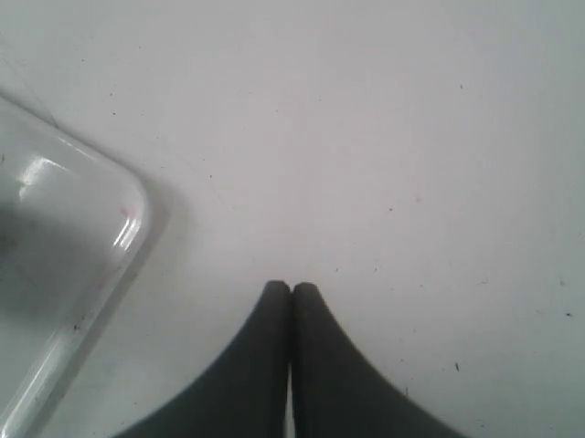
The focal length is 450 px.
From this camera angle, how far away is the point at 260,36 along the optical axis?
11.94 inches

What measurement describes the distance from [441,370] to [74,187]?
25.5 cm

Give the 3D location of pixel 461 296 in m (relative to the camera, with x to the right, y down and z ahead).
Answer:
(0.106, 0.060, 0.282)

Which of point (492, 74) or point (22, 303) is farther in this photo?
point (492, 74)

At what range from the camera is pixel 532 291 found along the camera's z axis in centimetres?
28.2

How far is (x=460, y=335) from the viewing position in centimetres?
27.9

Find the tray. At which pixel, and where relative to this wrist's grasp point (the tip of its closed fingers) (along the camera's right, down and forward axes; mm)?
(120,238), offset (-106, -7, 164)

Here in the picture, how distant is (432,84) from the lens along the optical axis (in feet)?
0.98

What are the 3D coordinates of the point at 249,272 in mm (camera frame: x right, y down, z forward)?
(-26, 46, 284)

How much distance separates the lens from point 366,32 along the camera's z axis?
0.30 m

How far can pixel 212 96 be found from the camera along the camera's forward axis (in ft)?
0.98

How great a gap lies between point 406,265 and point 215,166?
13.7 centimetres

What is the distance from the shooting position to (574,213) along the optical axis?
288mm

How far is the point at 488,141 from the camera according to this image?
0.29m

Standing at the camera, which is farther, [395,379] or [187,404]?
[395,379]

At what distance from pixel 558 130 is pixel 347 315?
18.2 centimetres

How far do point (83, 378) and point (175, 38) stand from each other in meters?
0.22

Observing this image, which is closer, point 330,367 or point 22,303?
point 330,367
